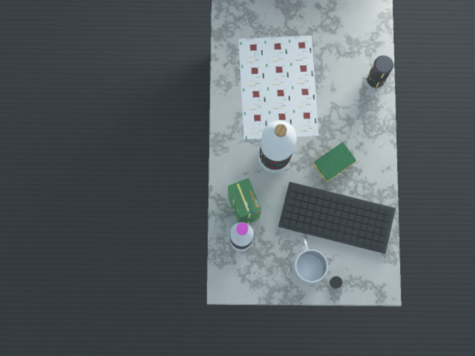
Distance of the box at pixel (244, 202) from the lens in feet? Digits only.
7.2
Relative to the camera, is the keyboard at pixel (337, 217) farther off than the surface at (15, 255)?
No.
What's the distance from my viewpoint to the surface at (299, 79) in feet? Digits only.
8.0
